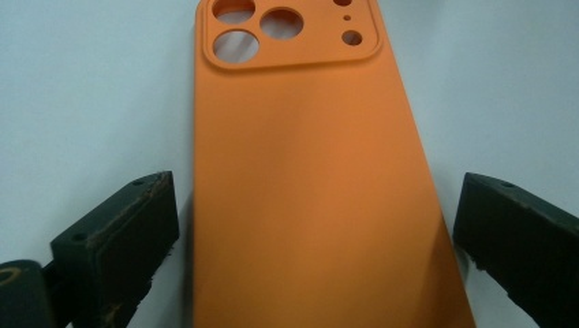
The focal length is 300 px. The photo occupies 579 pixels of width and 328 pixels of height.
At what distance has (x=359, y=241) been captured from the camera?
0.085 meters

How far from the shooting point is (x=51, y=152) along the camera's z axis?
0.108 metres

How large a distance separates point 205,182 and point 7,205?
0.071 meters

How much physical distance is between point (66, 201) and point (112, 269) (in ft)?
0.198

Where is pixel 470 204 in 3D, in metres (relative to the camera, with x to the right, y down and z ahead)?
(0.049, 0.011, 0.080)

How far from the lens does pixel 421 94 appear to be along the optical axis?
4.67 inches

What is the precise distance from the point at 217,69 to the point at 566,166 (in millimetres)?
132

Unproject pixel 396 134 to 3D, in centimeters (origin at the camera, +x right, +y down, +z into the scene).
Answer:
(3.5, -1.0, 9.7)

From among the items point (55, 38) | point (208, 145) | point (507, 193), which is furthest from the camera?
point (55, 38)

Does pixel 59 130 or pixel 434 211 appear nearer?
pixel 434 211

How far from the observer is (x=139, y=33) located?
0.129 m

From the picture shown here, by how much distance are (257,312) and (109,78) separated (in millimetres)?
107

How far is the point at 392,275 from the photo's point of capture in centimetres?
8.2

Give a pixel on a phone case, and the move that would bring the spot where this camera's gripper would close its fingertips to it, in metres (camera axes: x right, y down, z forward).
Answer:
[314, 185], offset (-0.002, -0.001, -0.023)

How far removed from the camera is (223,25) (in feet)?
0.370

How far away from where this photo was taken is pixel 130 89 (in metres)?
0.118

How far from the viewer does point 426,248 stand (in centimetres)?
8.4

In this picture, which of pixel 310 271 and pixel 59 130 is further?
pixel 59 130
